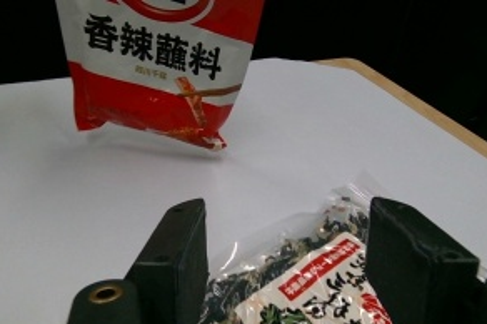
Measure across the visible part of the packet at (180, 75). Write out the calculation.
Real size ≈ 14.1 cm
Opposite edges: (70, 75), (244, 75)
Size in the image = 244 - 70 = 174 px
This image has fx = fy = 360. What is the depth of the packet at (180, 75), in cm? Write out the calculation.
Distance from the camera = focal length × real size / size in the image = 360 × 14.1 / 174 = 29.2 cm
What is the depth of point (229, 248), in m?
0.283
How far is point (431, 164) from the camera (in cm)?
40.3
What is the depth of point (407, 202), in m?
0.350
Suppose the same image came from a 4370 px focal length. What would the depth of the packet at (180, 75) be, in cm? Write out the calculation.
Distance from the camera = focal length × real size / size in the image = 4370 × 14.1 / 174 = 354.1 cm
